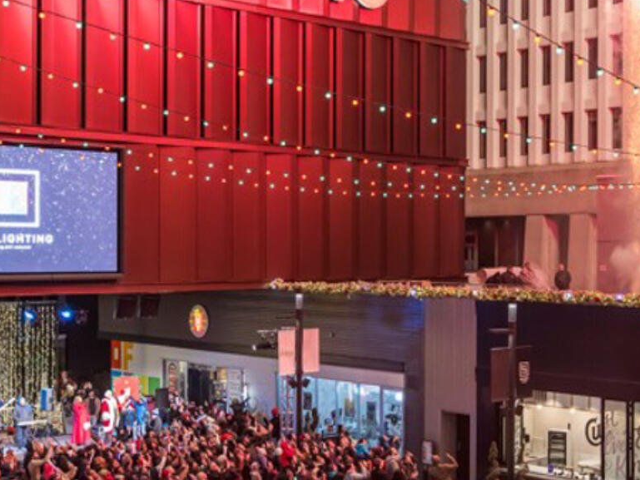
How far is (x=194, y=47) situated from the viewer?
33.9 metres

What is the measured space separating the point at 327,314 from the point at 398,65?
31.2ft

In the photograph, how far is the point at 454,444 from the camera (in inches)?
1122

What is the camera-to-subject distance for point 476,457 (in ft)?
89.0

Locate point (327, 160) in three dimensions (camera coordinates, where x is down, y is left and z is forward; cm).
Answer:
(-237, -29, 3658)

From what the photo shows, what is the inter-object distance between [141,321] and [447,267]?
33.6 ft

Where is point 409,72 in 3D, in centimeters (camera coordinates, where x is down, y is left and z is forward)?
(-532, -292, 3884)

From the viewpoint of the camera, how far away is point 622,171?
4948 cm

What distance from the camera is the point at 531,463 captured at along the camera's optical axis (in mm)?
26664

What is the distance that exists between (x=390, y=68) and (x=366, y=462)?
1657 centimetres

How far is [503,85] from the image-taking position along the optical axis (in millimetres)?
57043

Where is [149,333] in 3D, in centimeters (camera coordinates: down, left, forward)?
(308, 550, 4070)

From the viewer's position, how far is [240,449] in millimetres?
24602

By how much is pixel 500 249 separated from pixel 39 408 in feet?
81.5

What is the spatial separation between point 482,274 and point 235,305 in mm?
8110

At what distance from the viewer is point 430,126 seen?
39464 millimetres

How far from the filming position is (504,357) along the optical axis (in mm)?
23823
